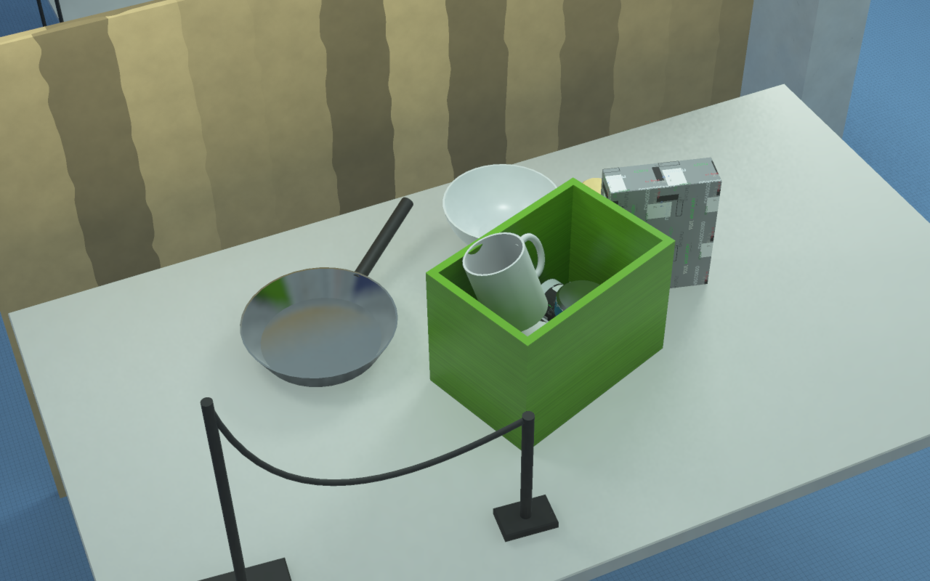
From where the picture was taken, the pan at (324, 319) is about 2.3 meters away.
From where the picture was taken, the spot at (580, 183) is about 2.2 meters away.
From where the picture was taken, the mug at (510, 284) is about 2.0 meters away.
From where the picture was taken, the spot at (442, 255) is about 2.4 meters away.
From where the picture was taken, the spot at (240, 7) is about 2.3 meters away.
